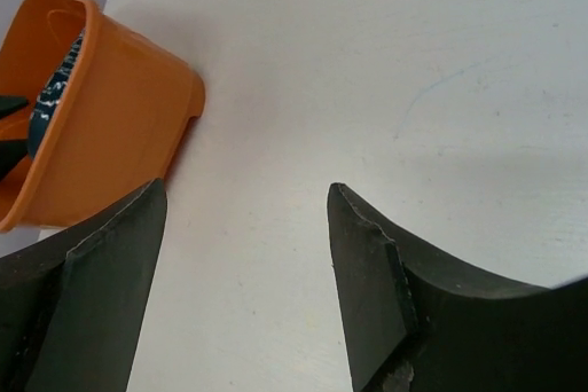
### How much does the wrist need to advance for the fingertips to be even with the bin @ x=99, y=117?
0.230 m.

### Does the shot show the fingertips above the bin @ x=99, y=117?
No.

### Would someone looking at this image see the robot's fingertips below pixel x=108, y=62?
Yes.

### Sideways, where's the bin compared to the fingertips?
0.168 m left.

